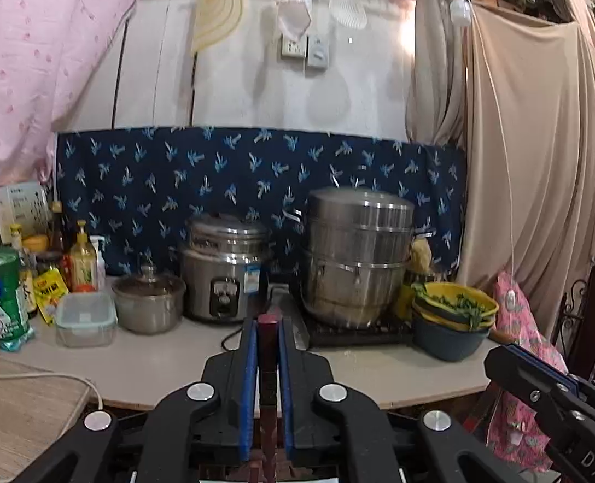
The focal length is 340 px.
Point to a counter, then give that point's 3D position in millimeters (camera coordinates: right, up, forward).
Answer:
[157,371], at (-278, -265, 602)

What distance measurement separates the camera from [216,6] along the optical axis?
2.612ft

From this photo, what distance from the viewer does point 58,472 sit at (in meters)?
0.042

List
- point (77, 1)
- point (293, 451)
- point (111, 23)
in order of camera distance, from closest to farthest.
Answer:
point (293, 451) < point (77, 1) < point (111, 23)

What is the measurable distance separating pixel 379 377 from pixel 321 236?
0.351m

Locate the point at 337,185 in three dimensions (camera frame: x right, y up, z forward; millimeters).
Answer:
(133, 183, 1090)

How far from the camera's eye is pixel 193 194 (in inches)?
40.16

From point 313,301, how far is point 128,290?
455 mm

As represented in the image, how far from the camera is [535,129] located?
97.7cm

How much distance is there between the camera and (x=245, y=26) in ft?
3.378

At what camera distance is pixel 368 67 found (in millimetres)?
1151

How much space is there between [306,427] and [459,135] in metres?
1.308

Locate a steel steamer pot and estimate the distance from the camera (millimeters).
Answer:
(357, 261), 759 millimeters

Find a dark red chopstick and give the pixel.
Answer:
(267, 409)

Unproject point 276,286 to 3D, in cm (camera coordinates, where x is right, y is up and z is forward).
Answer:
(-7.0, -15.5, 115.2)

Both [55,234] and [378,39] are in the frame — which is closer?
[55,234]

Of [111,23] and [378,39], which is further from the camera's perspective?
[378,39]

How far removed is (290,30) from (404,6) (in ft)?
2.163

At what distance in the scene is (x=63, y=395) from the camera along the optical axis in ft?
1.373

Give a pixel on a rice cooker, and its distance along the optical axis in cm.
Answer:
(226, 275), 79.7 cm

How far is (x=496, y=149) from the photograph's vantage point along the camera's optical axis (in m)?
1.017
